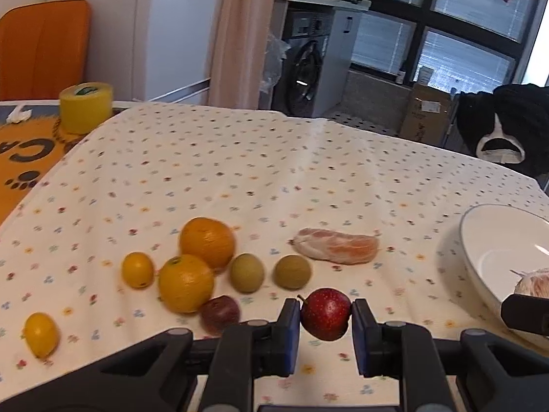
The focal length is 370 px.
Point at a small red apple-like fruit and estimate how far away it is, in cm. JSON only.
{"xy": [327, 308], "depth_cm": 14.2}
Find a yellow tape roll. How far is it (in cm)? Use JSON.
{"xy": [85, 105], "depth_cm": 37.9}
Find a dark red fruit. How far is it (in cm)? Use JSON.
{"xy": [221, 312], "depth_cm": 21.4}
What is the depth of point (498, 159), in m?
1.188
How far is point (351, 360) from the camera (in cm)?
22.8
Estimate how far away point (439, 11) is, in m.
2.343
